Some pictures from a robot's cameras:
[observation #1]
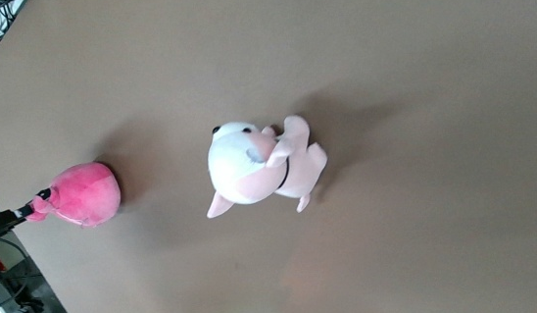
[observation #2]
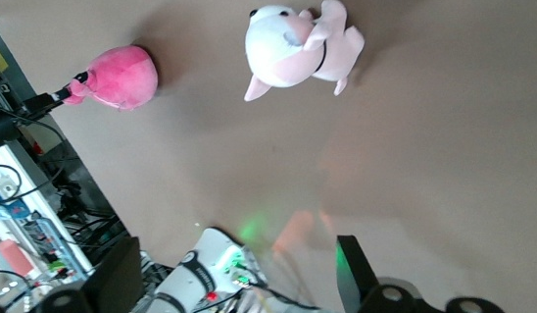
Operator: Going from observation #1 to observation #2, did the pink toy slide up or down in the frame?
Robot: up
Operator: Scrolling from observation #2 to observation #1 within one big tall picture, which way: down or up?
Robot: up
